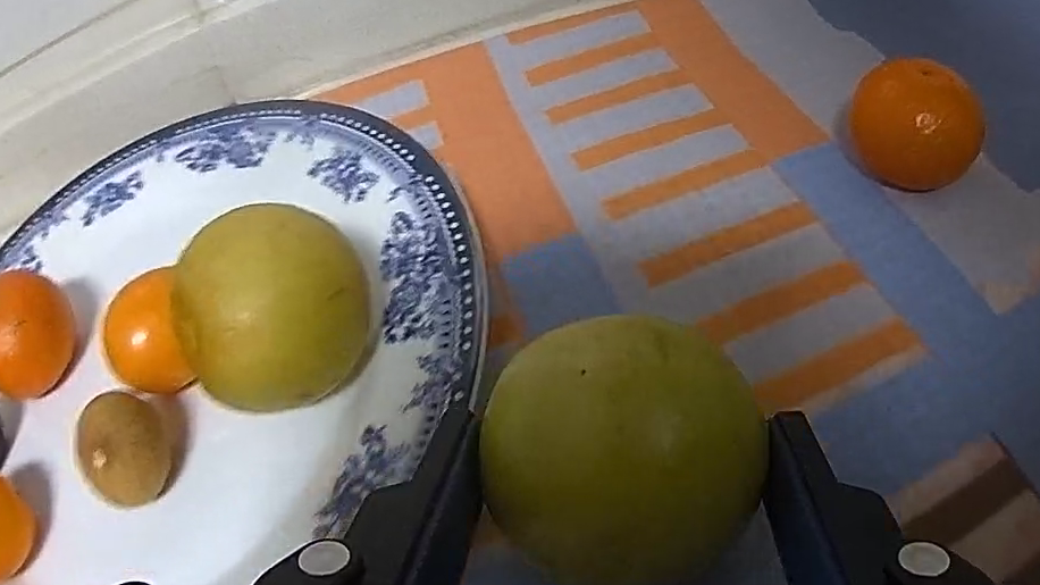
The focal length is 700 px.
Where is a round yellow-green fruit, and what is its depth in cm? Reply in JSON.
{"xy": [620, 439], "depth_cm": 9.9}
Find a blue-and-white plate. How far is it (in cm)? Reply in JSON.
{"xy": [261, 484], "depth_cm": 14.2}
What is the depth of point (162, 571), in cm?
12.6
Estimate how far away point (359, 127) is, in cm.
21.3
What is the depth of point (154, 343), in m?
0.15
